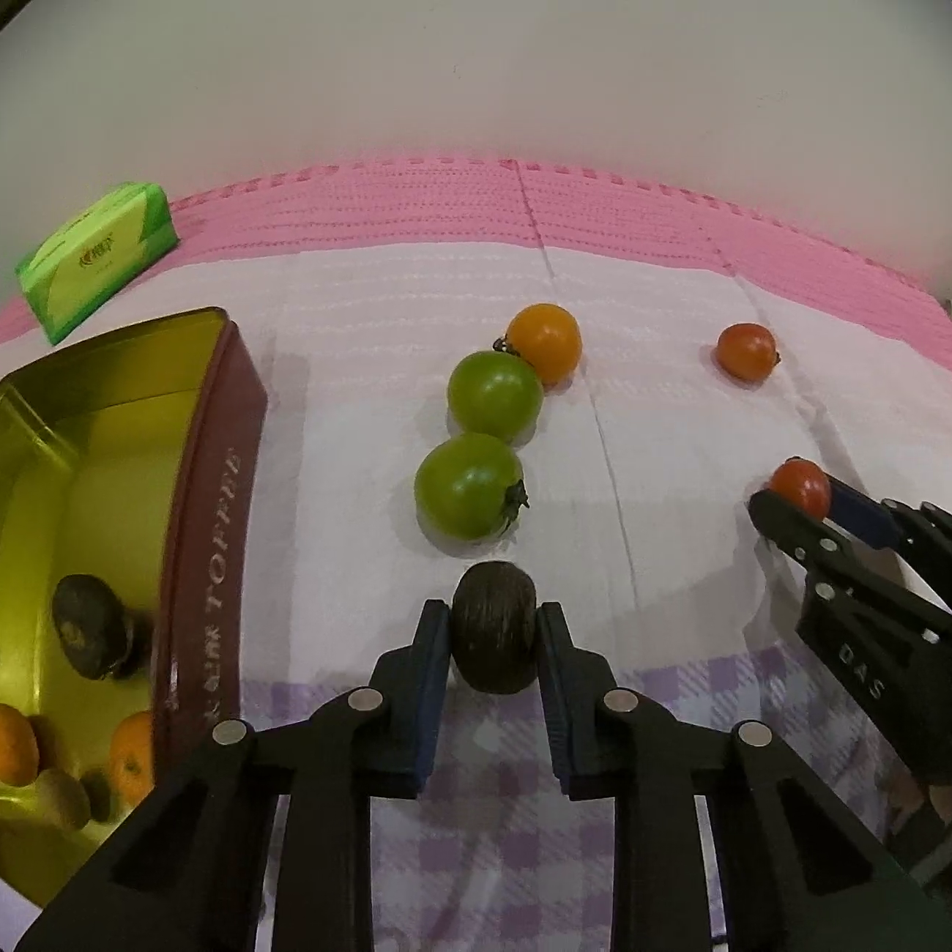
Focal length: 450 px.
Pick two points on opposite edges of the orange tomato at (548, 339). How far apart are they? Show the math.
Physical span ≈ 3.4 cm
Edge pixels: (523, 309), (574, 371)
Apparent span = √((574 - 523)² + (371 - 309)²) = 80 px
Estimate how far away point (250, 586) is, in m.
0.144
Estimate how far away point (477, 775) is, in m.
0.121
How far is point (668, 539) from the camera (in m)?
0.165
